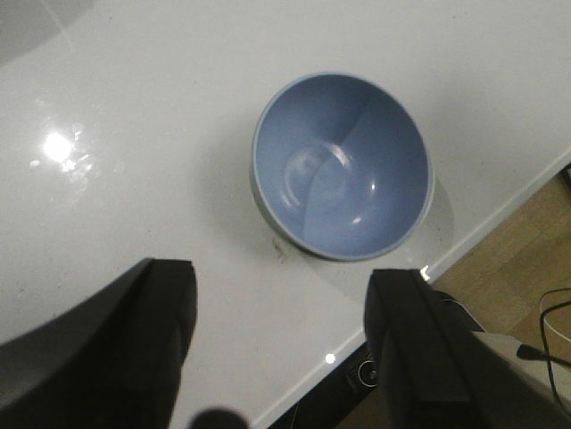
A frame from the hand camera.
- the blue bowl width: 13.3 centimetres.
